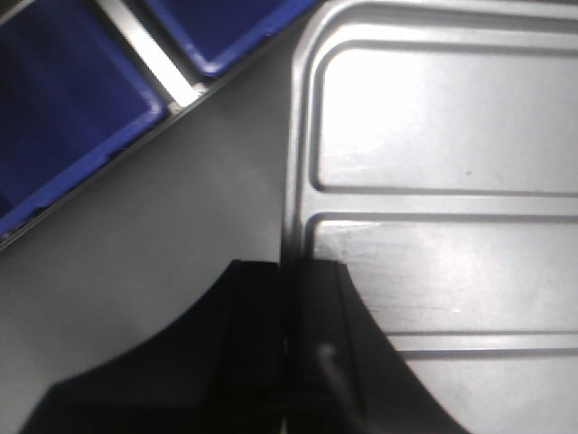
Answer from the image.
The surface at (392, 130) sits 12.6 centimetres from the camera.
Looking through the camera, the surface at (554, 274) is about 13.7 centimetres away.
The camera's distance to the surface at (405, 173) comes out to 12.9 centimetres.
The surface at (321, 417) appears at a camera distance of 6.3 centimetres.
